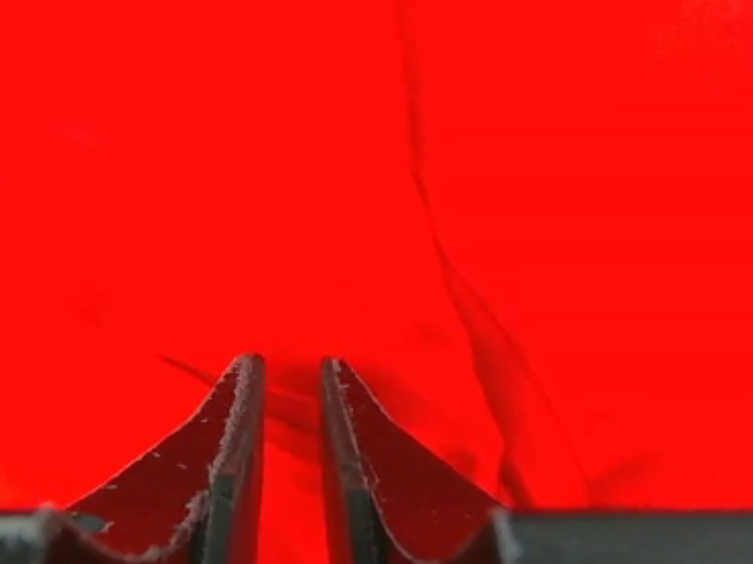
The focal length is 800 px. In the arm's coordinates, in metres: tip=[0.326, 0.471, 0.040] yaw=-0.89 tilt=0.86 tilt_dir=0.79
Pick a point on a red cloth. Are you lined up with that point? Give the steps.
Red cloth: pixel (61, 94)
Spot straight below the gripper: (304, 362)
Error right in the image ≈ -0.054 m
Error up in the image ≈ 0.059 m
Image right, in the arm's axes = (cos(yaw), sin(yaw)) = (cos(-0.89), sin(-0.89)) = (0.629, -0.777)
Image up, in the arm's axes = (-sin(yaw), cos(yaw)) = (0.777, 0.629)
Move = error right · image right + error up · image up = -0.054 · (0.629, -0.777) + 0.059 · (0.777, 0.629) = (0.012, 0.079) m
Target = tip + move = (0.326, 0.471) + (0.012, 0.079) = (0.338, 0.550) m
Length of the move = √(0.012² + 0.079²) = 0.080 m
Lined up (within 0.02 m)? 0.080 ≥ 0.02, so no
